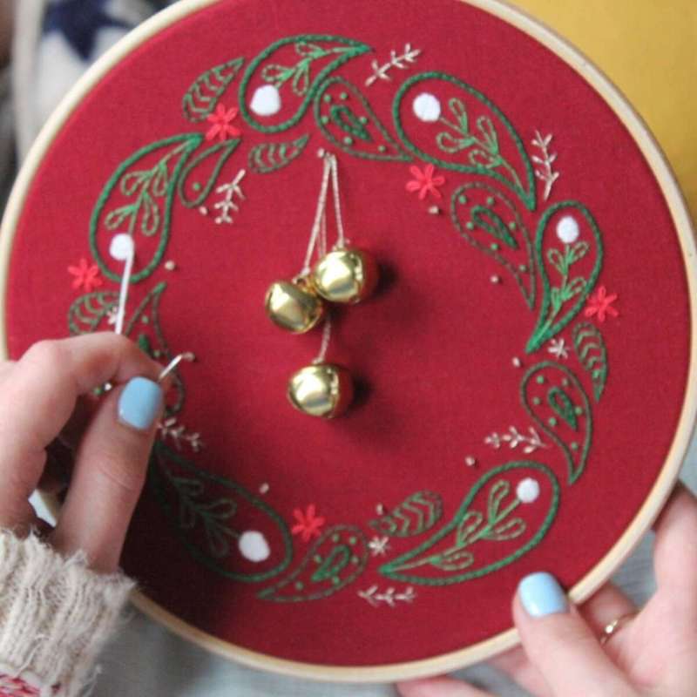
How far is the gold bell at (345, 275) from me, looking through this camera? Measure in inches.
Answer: 12.9
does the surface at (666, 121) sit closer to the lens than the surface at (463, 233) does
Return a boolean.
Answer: False
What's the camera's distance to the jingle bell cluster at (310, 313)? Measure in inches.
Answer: 13.1
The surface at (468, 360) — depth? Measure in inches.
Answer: 13.5
